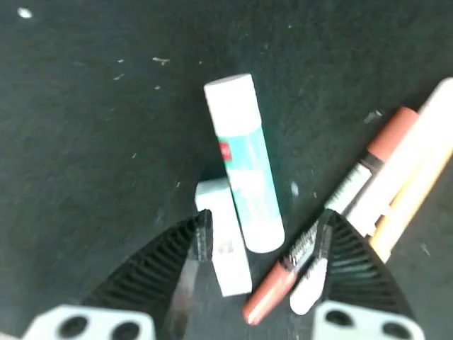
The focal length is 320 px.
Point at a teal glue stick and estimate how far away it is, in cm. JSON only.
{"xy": [230, 95], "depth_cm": 13.5}
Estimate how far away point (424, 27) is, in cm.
15.3
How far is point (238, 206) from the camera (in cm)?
15.4
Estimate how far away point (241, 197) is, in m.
0.15
